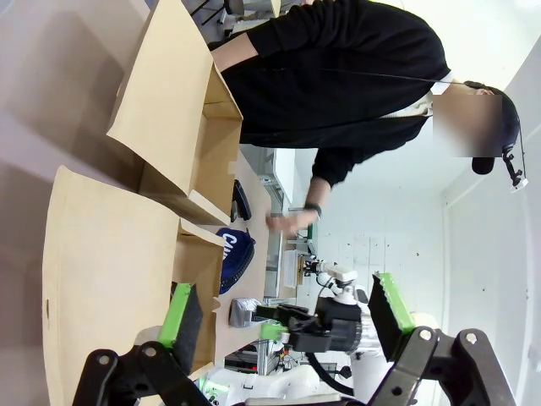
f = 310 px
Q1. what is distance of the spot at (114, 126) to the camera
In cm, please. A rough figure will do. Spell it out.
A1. Twenty-two centimetres

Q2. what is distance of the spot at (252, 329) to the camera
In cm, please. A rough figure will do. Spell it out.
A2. One hundred four centimetres

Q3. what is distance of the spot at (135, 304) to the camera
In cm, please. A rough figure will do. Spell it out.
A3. Twenty-nine centimetres

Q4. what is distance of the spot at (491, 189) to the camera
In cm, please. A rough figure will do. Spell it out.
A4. Two hundred thirty-five centimetres

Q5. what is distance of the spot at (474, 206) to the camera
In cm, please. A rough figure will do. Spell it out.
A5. Two hundred sixty-seven centimetres

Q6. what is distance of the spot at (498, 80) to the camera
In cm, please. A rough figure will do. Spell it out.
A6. Two hundred ten centimetres

